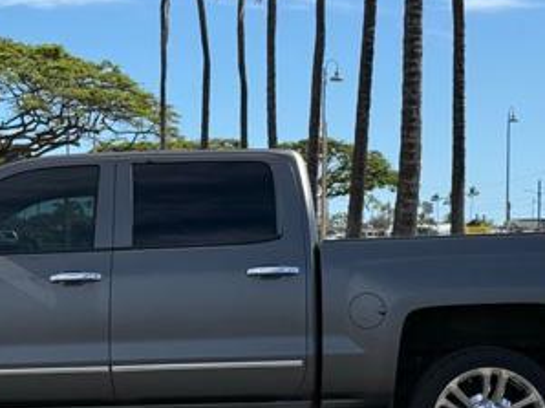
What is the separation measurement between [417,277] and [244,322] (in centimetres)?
106

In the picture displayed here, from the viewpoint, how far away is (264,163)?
24.7ft

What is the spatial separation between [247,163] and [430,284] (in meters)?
1.32

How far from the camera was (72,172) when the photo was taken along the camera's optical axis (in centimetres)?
738

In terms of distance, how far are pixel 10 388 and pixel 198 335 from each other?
115 centimetres

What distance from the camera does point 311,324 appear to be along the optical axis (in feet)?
23.5

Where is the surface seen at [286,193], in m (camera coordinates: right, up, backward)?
(0.08, 0.07, -7.43)

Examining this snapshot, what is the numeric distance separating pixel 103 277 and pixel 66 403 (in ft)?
2.56

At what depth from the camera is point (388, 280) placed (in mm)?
7228

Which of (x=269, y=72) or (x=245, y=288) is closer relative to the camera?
(x=245, y=288)

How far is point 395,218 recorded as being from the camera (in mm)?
17245

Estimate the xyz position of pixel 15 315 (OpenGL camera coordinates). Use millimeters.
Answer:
(-1489, -646, -6981)

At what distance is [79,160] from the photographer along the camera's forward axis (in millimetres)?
7420

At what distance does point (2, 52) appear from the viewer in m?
51.1

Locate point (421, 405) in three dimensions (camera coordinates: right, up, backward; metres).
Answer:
(0.88, -1.19, -7.28)

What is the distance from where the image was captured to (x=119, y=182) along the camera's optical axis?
7358 mm

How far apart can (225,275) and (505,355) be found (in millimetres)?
1732

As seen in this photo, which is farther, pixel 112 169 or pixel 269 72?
pixel 269 72

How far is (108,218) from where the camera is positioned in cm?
725

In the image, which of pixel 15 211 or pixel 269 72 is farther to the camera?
pixel 269 72

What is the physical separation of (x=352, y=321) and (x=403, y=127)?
10.2 metres
